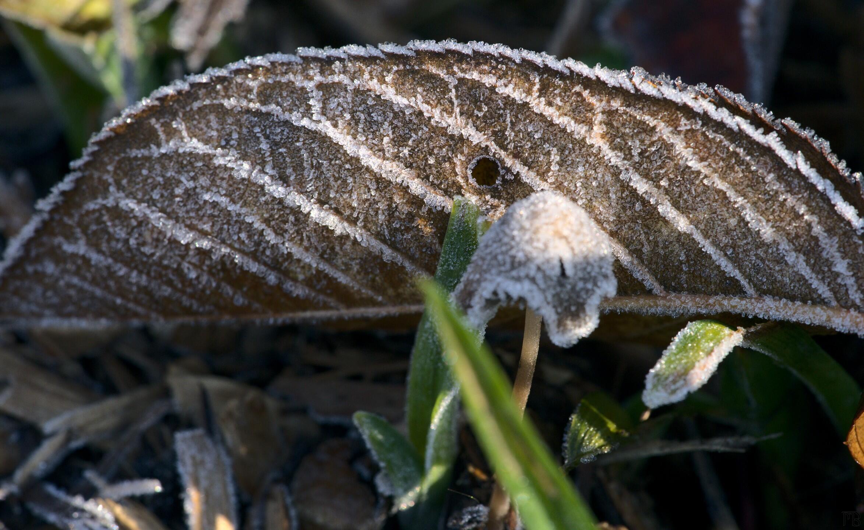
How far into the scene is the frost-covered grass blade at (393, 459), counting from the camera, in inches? Approximately 3.5 in.
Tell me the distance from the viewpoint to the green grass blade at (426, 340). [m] Approximately 0.086 m.
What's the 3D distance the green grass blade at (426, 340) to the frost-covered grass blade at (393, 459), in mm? 12 mm or so.
